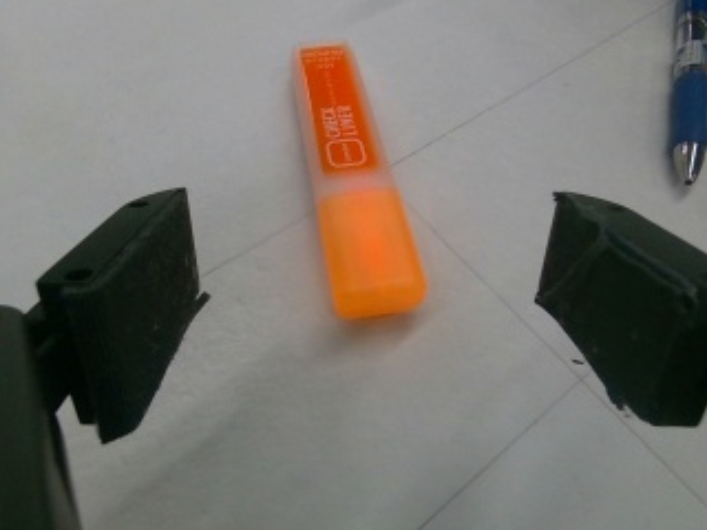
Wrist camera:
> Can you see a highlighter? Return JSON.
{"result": true}
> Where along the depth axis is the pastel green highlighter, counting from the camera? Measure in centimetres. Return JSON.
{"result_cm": null}
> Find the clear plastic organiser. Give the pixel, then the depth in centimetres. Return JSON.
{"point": null, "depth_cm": null}
